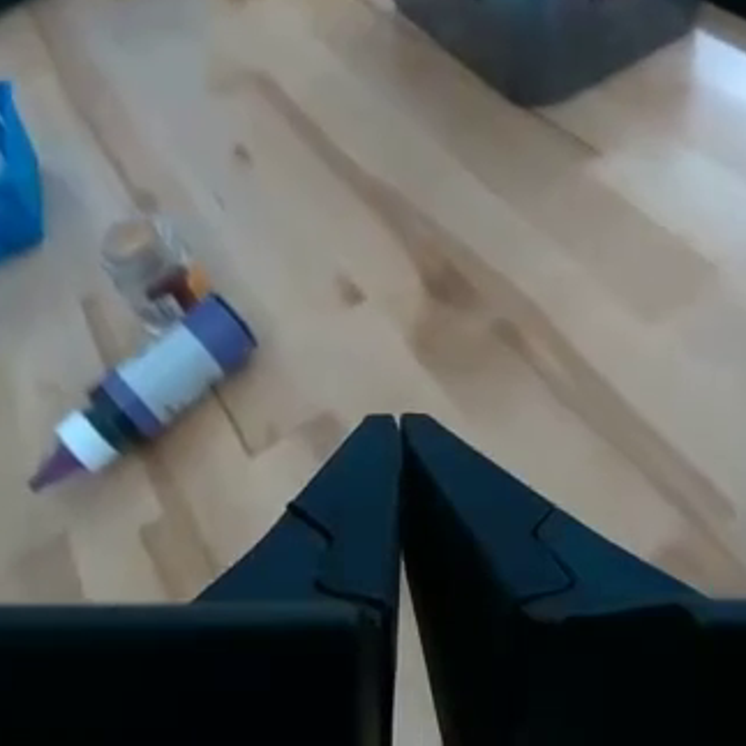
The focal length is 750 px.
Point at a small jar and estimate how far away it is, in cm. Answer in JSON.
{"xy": [162, 282], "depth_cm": 36.4}
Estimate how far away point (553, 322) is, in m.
0.336
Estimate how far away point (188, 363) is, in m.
0.339
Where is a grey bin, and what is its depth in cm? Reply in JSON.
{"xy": [546, 33], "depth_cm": 37.7}
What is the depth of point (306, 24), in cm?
53.7
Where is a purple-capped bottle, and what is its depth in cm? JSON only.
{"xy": [146, 391], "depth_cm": 33.3}
